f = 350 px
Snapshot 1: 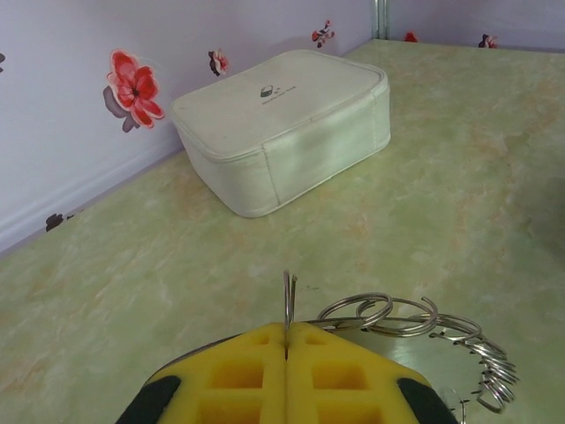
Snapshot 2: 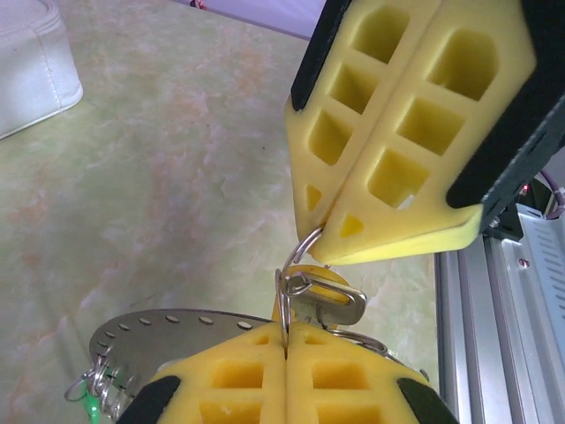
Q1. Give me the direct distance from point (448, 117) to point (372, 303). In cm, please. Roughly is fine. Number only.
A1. 24

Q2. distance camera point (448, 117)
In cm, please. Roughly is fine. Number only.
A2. 6

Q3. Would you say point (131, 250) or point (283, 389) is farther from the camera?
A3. point (131, 250)

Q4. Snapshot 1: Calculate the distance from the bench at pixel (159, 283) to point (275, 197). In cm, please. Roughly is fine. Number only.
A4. 16

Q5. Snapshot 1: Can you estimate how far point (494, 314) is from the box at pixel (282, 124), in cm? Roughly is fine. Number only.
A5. 27

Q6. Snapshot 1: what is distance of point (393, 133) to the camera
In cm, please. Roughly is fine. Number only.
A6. 50

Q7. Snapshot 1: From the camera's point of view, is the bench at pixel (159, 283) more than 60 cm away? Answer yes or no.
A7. no

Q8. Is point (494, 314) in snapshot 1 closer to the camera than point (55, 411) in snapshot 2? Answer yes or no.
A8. no

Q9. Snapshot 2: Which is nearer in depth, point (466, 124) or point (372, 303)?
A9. point (466, 124)

